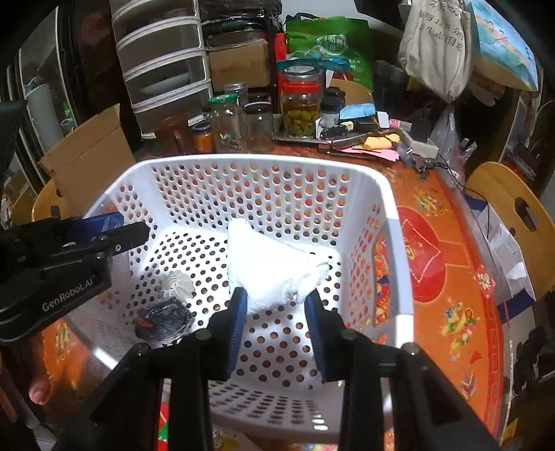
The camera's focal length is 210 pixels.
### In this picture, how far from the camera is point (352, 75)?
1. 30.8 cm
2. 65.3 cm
2. 65.3 cm

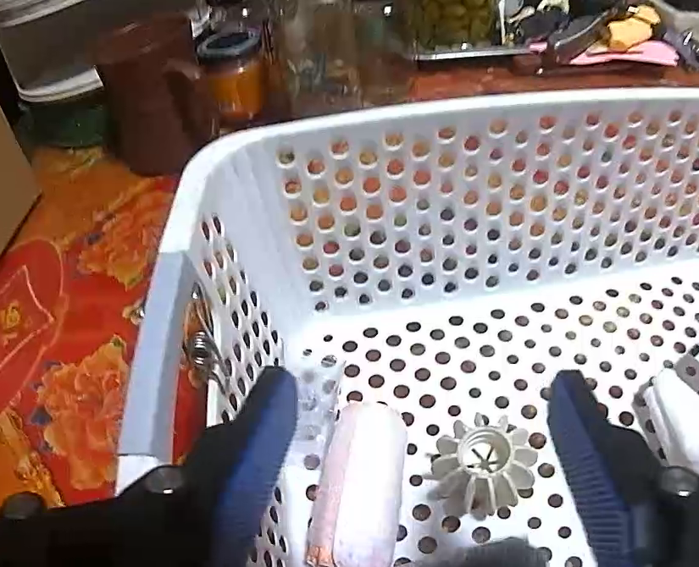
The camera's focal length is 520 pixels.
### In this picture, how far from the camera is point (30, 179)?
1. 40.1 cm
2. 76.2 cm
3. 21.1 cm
1. 40.1 cm

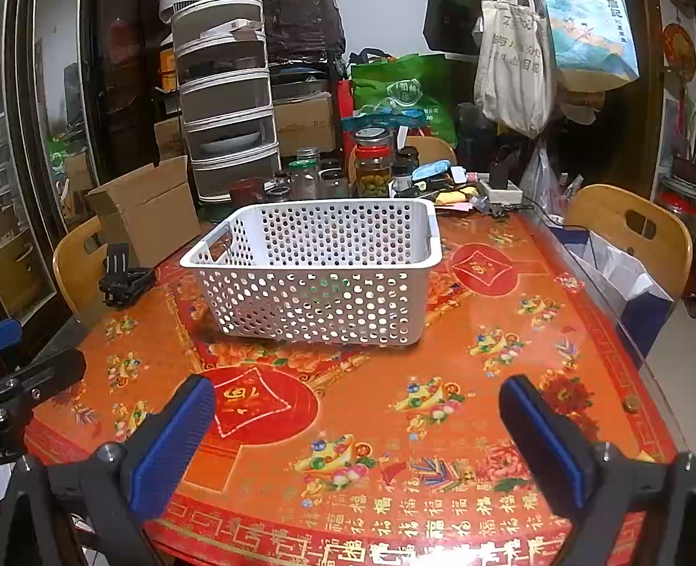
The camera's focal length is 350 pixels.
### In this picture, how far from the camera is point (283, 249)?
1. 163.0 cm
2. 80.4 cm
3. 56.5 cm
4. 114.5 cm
3. 56.5 cm

